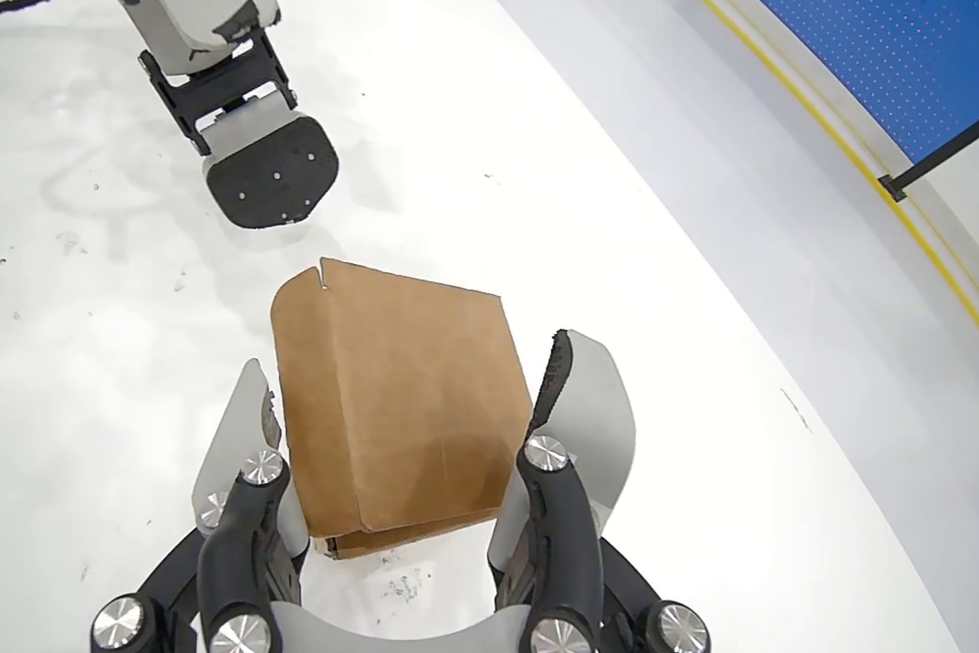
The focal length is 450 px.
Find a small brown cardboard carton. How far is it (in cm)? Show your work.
Location: (403, 391)
Endpoints: (375, 270), (433, 534)
Size in the image = √((433 - 375)² + (534 - 270)²) = 270 px
Real size ≈ 8.0 cm
Distance = focal length × real size / size in the image = 450 × 8.0 / 270 = 13.3 cm
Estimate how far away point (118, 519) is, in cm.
19.1
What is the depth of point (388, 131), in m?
0.317
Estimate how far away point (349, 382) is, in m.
0.118
